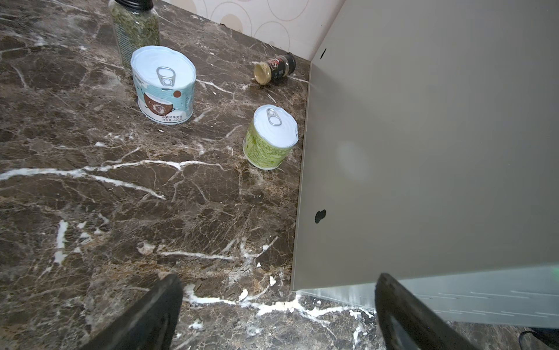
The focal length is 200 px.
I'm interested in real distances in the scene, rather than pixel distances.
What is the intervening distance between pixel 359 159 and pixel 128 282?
0.863 ft

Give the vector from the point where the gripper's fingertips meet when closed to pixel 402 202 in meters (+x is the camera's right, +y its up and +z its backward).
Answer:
(0.094, 0.032, -0.051)

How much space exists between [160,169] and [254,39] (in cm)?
40.2

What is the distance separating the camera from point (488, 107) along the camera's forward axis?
11.2 centimetres

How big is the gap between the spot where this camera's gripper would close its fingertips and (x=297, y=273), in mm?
173

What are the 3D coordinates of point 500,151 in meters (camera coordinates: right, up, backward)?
(0.116, 0.012, -0.101)

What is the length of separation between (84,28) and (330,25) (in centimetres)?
52.3

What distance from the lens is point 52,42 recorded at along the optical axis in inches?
10.77

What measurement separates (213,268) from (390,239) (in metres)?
0.189

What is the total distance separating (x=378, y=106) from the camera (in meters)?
0.206

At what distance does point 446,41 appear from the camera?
153mm

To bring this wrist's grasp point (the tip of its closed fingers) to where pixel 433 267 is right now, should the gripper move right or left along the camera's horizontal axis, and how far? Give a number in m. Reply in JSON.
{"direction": "right", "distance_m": 0.091}

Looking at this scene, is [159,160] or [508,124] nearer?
[508,124]

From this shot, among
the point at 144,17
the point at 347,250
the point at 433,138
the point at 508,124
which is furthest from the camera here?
the point at 144,17

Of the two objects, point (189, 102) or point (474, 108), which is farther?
point (189, 102)

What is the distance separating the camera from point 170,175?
10.13 inches

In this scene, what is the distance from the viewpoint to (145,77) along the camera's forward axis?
238 millimetres

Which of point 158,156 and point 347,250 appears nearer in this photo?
point 347,250

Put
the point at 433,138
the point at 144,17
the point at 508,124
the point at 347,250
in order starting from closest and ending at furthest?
the point at 508,124 → the point at 433,138 → the point at 347,250 → the point at 144,17

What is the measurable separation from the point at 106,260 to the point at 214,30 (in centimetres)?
45.7

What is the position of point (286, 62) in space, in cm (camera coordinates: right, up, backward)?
(2.1, 23.3, -43.3)

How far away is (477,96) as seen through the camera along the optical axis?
4.72 inches

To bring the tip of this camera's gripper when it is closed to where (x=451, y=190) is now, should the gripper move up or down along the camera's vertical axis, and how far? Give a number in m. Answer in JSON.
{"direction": "up", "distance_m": 0.042}

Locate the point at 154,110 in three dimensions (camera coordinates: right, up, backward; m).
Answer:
(-0.167, 0.083, -0.267)

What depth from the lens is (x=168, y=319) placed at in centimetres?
8.5

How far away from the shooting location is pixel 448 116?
13.3 centimetres

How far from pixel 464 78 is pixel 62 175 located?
0.371 meters
